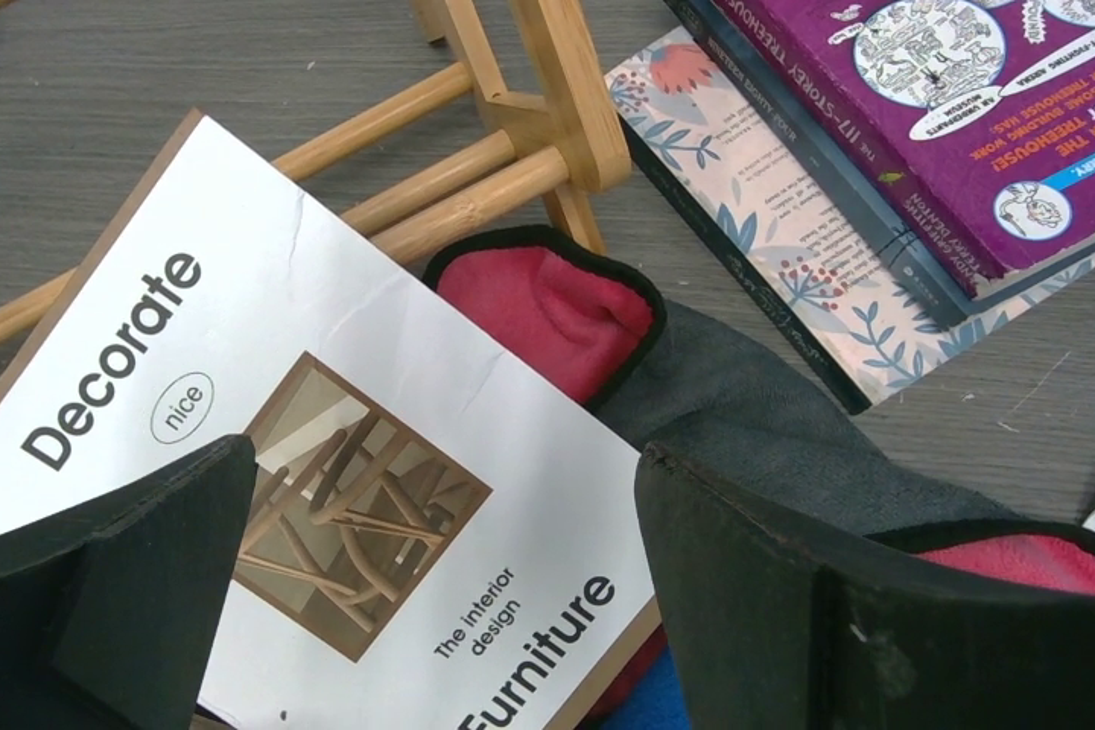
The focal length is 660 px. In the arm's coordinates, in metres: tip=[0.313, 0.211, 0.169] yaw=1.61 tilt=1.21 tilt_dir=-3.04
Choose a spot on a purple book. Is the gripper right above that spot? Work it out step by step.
Purple book: at (951, 87)
Spot straight below the gripper: (481, 497)
Error right in the image: about 0.181 m
Error up in the image: about 0.150 m
Image right, in the arm's axes = (cos(yaw), sin(yaw)) = (cos(1.61), sin(1.61)) = (-0.039, 0.999)
Image up, in the arm's axes = (-sin(yaw), cos(yaw)) = (-0.999, -0.039)
Move = error right * image right + error up * image up = 0.181 * (-0.039, 0.999) + 0.150 * (-0.999, -0.039) = (-0.157, 0.175) m
Target = tip + move = (0.313, 0.211) + (-0.157, 0.175) = (0.156, 0.386) m
Length of the move = sqrt((-0.157)^2 + 0.175^2) = 0.235 m
Lined up (within 0.02 m)? 0.235 >= 0.02, so no
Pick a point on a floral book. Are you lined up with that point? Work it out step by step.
Floral book: at (714, 158)
Spot straight below the gripper: (481, 497)
Error right in the image: about 0.103 m
Error up in the image: about 0.159 m
Image right, in the arm's axes = (cos(yaw), sin(yaw)) = (cos(1.61), sin(1.61)) = (-0.039, 0.999)
Image up, in the arm's axes = (-sin(yaw), cos(yaw)) = (-0.999, -0.039)
Move = error right * image right + error up * image up = 0.103 * (-0.039, 0.999) + 0.159 * (-0.999, -0.039) = (-0.163, 0.097) m
Target = tip + move = (0.313, 0.211) + (-0.163, 0.097) = (0.150, 0.308) m
Length of the move = sqrt((-0.163)^2 + 0.097^2) = 0.190 m
Lined up (within 0.02 m)? 0.190 >= 0.02, so no
